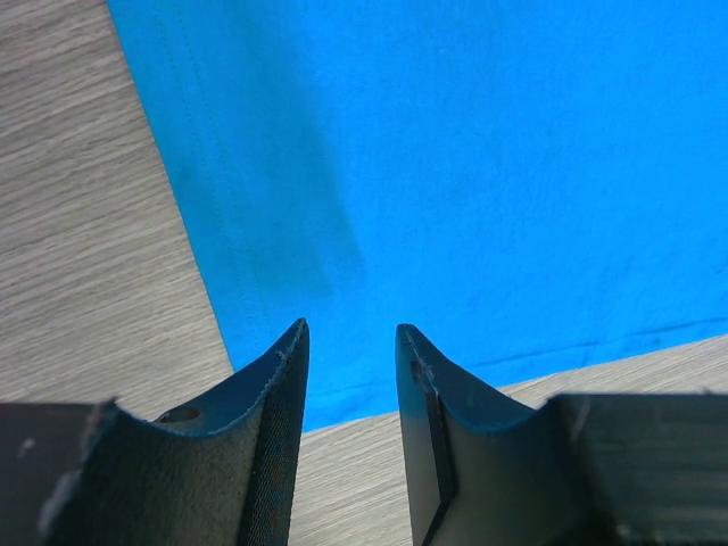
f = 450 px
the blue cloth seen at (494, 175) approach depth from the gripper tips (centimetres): 6.5
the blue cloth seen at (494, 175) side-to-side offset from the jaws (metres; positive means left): -0.056
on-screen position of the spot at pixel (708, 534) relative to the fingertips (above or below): below
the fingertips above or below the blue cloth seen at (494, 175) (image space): below
